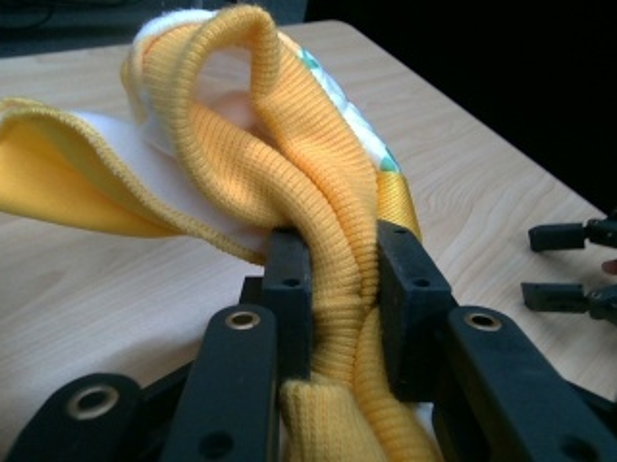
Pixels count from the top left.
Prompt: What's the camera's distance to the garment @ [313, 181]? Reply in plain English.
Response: 0.095 meters, roughly.

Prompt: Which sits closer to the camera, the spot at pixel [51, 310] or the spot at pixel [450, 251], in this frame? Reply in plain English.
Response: The spot at pixel [51, 310] is closer to the camera.

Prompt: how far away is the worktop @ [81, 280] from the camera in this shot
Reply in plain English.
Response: About 0.244 meters.

